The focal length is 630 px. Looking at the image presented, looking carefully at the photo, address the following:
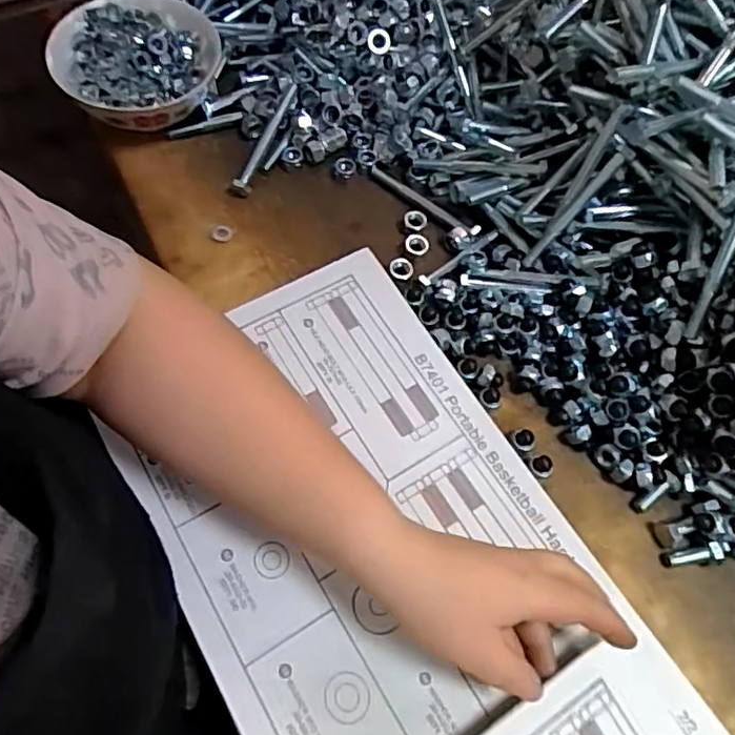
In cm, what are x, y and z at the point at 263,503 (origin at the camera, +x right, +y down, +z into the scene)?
(-5.1, 6.6, 30.7)

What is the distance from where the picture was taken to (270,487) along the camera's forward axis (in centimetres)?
30.5

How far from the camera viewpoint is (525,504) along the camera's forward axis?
16.10 inches

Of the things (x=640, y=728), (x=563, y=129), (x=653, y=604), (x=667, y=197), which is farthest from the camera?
(x=563, y=129)

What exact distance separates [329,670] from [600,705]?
146mm

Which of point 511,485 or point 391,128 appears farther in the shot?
point 391,128

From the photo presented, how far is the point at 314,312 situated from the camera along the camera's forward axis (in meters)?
0.45

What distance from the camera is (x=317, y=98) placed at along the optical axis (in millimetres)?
522

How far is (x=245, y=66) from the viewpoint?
0.56 meters

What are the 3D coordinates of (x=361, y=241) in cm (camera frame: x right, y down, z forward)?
(-0.5, -9.8, 48.8)

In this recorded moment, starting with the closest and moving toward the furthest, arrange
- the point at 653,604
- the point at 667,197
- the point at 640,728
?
1. the point at 640,728
2. the point at 653,604
3. the point at 667,197

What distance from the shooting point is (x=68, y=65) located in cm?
48.1

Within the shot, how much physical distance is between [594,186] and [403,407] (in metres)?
0.21

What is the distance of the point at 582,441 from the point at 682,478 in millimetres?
65

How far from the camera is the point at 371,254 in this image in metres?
0.47

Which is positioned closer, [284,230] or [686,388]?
[686,388]

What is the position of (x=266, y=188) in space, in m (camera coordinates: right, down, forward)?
(-0.083, -0.146, 0.508)

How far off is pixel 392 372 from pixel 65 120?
2.342ft

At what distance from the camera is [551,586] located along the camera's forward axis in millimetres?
323

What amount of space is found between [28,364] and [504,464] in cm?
28.8

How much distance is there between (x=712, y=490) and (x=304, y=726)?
286mm

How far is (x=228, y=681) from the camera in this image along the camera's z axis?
346mm
